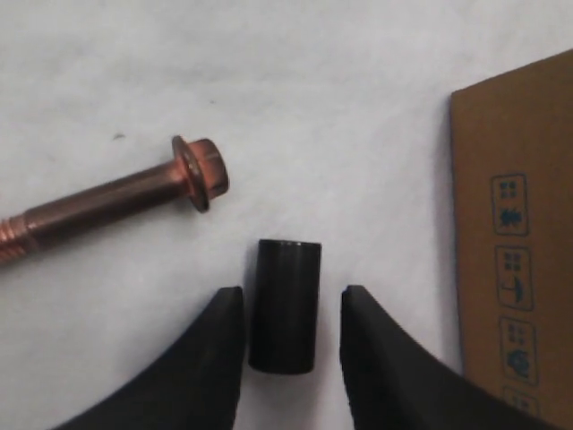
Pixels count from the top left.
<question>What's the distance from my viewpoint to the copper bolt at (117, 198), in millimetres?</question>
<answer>About 107 millimetres.</answer>
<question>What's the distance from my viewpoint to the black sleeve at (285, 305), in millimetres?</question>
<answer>About 118 millimetres.</answer>
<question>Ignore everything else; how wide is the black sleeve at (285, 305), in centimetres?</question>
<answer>About 1.8 centimetres, judging by the image.</answer>
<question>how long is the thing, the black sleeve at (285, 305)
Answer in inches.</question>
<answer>Best guess, 1.4 inches.</answer>
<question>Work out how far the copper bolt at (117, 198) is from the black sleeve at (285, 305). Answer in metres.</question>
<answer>Close to 0.050 metres.</answer>
